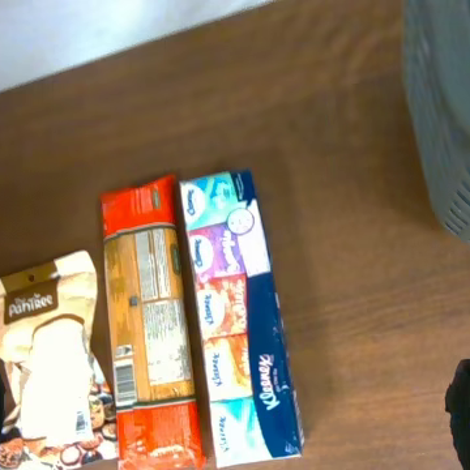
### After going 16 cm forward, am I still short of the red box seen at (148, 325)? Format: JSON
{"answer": true}

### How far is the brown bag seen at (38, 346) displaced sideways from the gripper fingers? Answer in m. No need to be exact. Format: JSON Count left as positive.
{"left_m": 0.23}

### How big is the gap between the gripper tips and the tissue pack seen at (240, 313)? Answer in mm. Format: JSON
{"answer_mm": 298}

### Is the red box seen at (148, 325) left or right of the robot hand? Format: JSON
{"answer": "left"}

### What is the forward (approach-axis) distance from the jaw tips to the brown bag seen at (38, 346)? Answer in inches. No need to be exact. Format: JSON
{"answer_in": 12}

